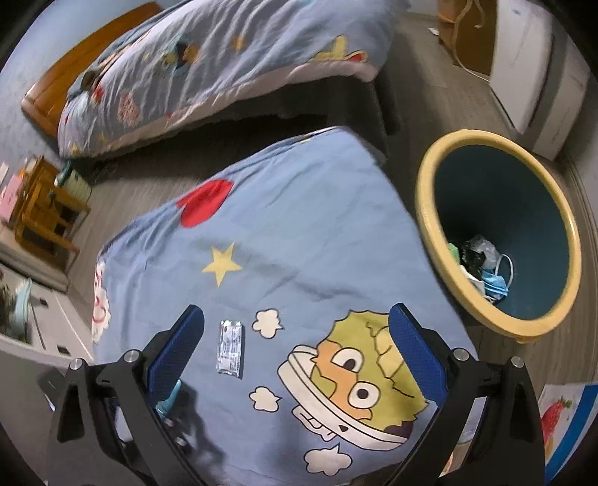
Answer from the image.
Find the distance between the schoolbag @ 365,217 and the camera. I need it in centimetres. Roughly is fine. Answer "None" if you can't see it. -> None
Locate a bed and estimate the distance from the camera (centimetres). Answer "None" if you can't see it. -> 224,64, 35 cm
